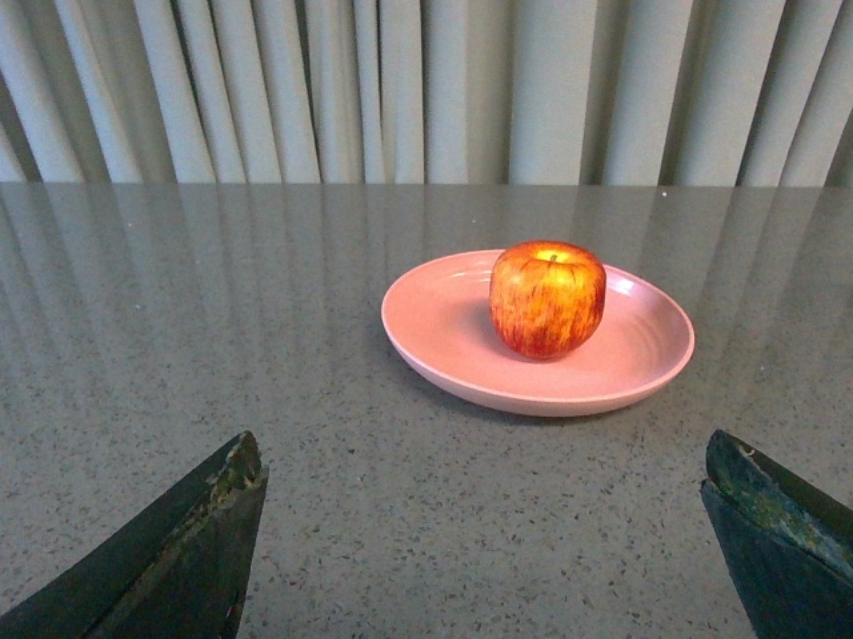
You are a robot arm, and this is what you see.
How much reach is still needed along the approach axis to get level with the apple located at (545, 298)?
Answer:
About 18.3 centimetres.
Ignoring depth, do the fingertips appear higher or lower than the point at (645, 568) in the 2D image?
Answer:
Higher.
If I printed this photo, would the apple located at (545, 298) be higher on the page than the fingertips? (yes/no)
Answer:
Yes.
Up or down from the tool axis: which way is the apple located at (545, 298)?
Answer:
Down.
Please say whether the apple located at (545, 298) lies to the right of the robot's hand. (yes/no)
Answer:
Yes.
